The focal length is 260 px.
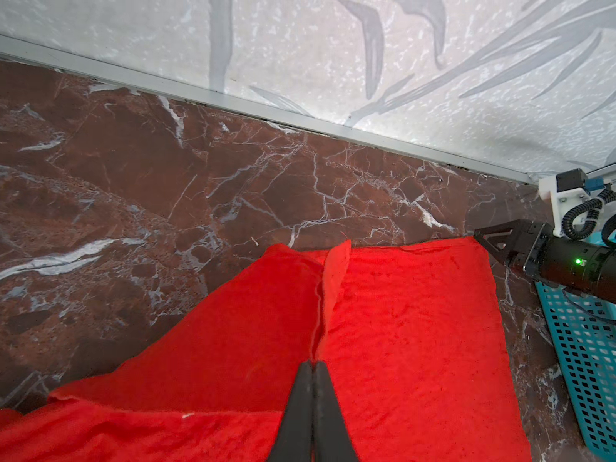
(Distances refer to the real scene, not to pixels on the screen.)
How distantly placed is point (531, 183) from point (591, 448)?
458mm

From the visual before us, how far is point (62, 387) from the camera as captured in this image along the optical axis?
215 mm

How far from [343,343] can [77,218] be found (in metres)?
0.305

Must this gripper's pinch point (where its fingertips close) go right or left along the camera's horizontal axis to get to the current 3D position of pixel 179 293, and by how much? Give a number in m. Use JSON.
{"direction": "left", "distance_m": 0.132}

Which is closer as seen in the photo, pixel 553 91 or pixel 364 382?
pixel 364 382

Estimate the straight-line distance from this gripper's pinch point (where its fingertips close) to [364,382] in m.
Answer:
0.257

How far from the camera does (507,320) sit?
0.422m

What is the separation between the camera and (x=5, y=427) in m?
0.194

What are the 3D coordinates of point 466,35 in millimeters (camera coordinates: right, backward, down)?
(183, -294, -210)

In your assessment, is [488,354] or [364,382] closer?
[364,382]

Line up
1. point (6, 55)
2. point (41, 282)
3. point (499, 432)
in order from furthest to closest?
point (499, 432), point (6, 55), point (41, 282)

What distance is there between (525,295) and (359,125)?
40.4 cm

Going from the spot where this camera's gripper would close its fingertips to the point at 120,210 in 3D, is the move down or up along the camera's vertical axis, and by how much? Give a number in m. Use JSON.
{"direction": "up", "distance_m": 0.070}

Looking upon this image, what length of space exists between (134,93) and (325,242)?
0.278 meters

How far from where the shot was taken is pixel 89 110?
0.280 meters

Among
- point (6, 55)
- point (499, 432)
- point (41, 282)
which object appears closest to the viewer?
point (41, 282)

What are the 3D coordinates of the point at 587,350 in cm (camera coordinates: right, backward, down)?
(43.3, -39.3, 17.3)

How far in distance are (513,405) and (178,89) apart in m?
0.631

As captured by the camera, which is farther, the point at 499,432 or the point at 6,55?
the point at 499,432

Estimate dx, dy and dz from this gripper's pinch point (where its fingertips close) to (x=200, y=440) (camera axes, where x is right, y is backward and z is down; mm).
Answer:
(-98, -143, 127)

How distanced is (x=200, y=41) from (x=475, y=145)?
1.579 ft

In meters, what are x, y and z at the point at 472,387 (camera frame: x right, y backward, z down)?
(0.235, -0.365, 0.208)

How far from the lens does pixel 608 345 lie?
0.367m

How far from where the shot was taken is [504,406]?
1.236 ft

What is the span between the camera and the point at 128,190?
274 mm

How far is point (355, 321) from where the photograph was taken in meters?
0.326

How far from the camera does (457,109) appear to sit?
40.0 cm
